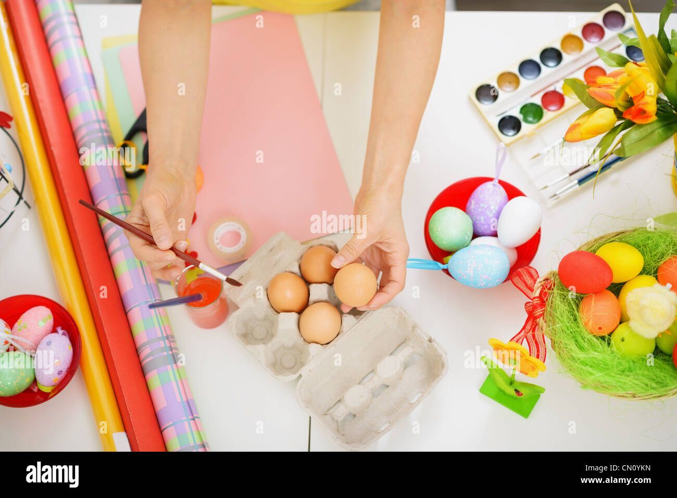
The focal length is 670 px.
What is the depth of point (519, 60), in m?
0.777
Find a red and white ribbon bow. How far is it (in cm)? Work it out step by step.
Position in the image: (532, 310)
Endpoints: (528, 266), (535, 357)
Size in pixels = √((535 − 528)² + (357 − 266)²) = 91 px
True size ≈ 8.8 cm
Depth = focal length × true size / size in pixels = 670 × 8.8 / 91 = 64.8 cm
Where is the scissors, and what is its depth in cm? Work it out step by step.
Position in the image: (130, 144)
Endpoints: (131, 177), (144, 108)
Size in pixels = √((144 − 131)² + (177 − 108)²) = 70 px
True size ≈ 8.1 cm
Depth = focal length × true size / size in pixels = 670 × 8.1 / 70 = 77.5 cm
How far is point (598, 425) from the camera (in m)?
0.680
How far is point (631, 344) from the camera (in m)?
0.603
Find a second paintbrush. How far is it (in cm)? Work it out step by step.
Position in the image: (151, 241)
Endpoints: (79, 202), (239, 285)
Size in pixels = √((239 − 79)² + (285 − 202)²) = 180 px
True size ≈ 17.7 cm
Depth = focal length × true size / size in pixels = 670 × 17.7 / 180 = 65.9 cm
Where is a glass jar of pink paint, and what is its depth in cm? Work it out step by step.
Position in the image: (209, 299)
Endpoints: (185, 268), (219, 324)
Size in pixels = √((219 − 185)² + (324 − 268)²) = 66 px
True size ≈ 7.0 cm
Depth = focal length × true size / size in pixels = 670 × 7.0 / 66 = 71.1 cm
